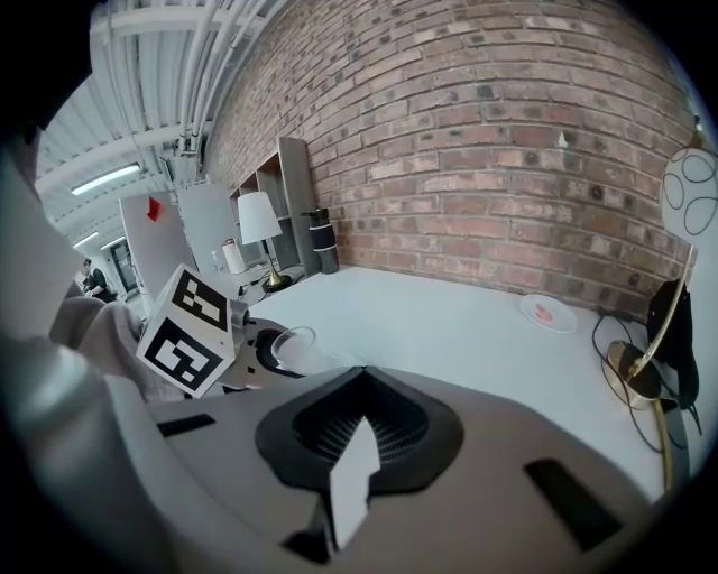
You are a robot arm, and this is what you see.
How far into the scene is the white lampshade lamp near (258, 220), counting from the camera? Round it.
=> Approx. 0.52 meters.
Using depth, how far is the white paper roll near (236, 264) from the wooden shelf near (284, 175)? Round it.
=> Approx. 0.70 meters.
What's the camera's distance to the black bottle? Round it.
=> Approx. 0.60 meters.
